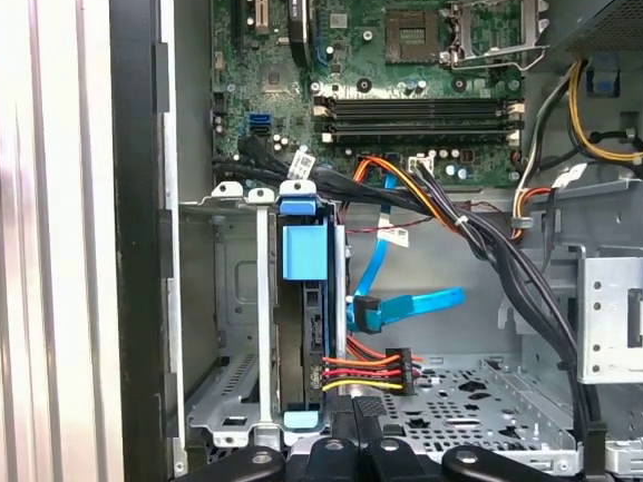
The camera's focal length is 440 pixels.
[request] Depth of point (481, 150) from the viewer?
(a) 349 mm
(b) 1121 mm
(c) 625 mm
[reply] (a)
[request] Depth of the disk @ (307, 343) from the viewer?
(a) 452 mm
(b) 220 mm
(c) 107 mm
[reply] (b)
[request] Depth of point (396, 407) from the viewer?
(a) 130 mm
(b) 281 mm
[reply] (b)
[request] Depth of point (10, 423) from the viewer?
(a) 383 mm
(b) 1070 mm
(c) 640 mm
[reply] (a)
